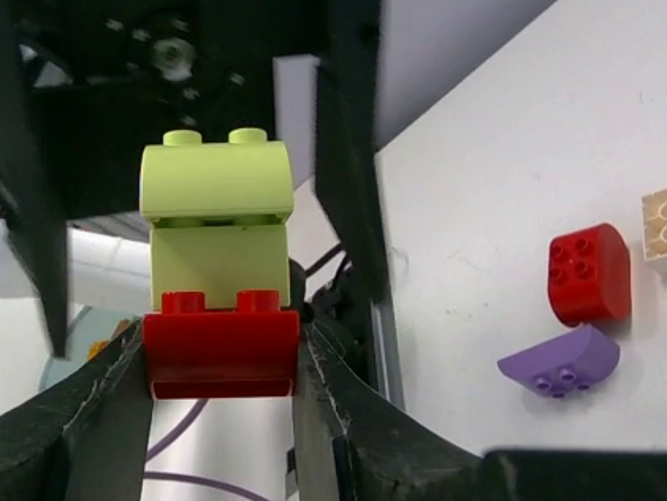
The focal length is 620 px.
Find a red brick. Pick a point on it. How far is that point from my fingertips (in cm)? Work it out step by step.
Where the fingertips would meet: pixel (224, 334), depth ≈ 14.9 cm
Red brick: pixel (219, 352), depth ≈ 12.7 cm
Forward = object depth − fingertip depth = 12.7 − 14.9 = -2.2 cm
Right of the fingertips ≈ 0.0 cm
Down from the fingertips ≈ 0.1 cm
Distance = √(forward² + right² + down²) = √((-2.2)² + 0.0² + 0.1²) = 2.2 cm
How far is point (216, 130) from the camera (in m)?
0.223
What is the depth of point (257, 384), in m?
0.132
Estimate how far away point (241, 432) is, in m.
0.676
